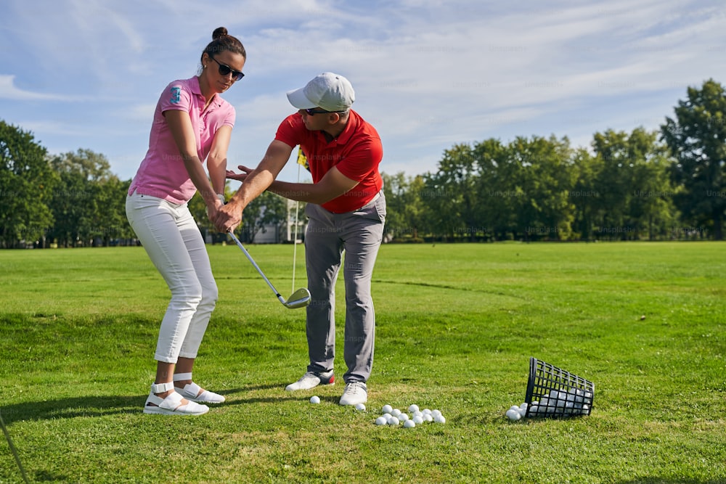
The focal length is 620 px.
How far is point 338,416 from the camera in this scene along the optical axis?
447 cm

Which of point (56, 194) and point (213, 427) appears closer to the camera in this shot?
point (213, 427)

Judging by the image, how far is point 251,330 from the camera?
885 cm

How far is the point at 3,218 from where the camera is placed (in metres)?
62.3

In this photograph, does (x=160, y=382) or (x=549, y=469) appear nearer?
(x=549, y=469)

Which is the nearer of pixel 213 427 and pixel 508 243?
pixel 213 427

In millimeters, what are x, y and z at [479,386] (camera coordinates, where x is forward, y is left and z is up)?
(5648, -1054, -1307)

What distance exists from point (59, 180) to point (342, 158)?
74.7 m

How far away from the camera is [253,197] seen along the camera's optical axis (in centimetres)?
436

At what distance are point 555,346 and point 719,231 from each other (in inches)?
3173

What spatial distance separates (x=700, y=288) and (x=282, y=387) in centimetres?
1299

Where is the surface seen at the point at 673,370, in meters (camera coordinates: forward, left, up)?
(6.47, -3.22, -1.33)

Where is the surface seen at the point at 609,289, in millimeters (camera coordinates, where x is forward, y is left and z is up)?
(14781, -5835, -1117)

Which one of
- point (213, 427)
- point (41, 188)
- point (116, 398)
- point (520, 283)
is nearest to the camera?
point (213, 427)

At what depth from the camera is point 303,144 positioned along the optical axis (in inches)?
196

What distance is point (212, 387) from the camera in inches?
220

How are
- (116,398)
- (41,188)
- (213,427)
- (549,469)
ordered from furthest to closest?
(41,188), (116,398), (213,427), (549,469)

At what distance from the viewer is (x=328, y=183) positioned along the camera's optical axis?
4.63 m

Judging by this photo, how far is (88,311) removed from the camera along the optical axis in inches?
372

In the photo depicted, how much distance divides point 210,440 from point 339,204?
2107 mm

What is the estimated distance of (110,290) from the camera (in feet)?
43.4

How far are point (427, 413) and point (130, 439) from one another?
1990 mm

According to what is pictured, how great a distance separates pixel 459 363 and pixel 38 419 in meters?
4.22
